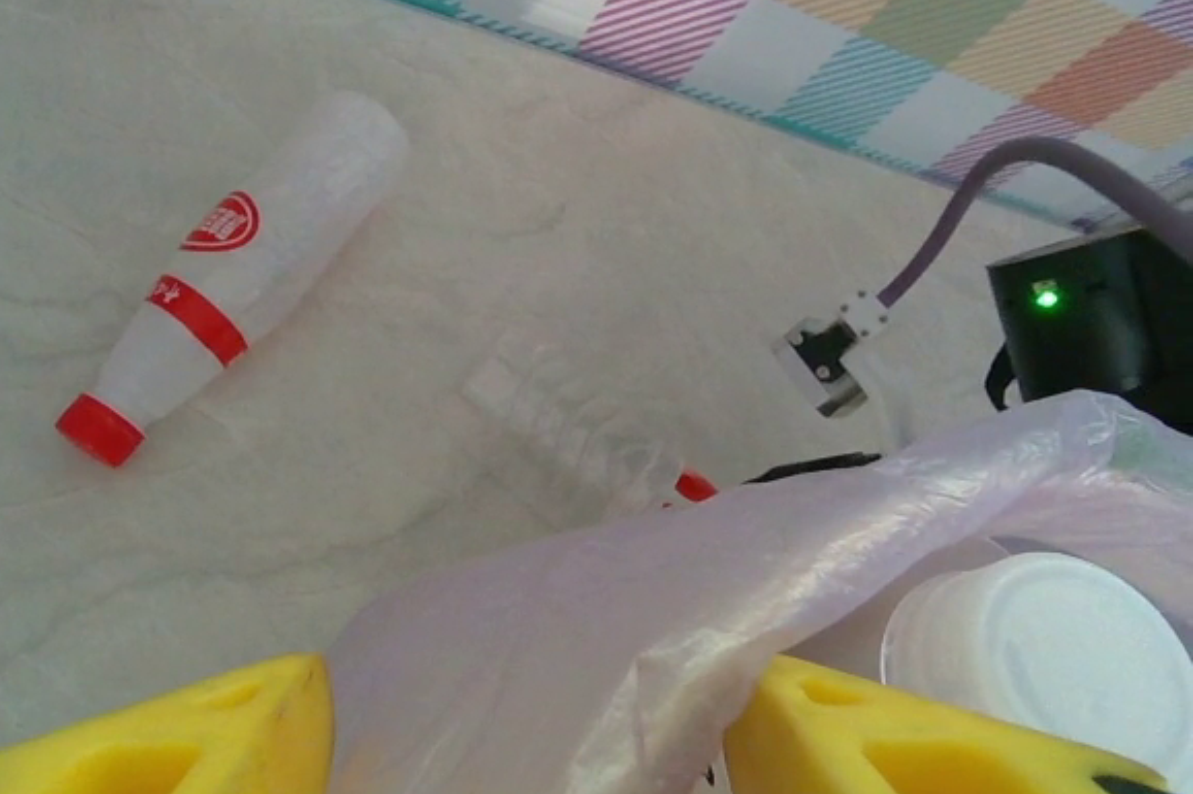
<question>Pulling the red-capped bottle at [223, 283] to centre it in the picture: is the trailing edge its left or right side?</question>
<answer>left</answer>
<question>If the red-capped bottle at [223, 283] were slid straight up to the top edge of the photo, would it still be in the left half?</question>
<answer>yes</answer>
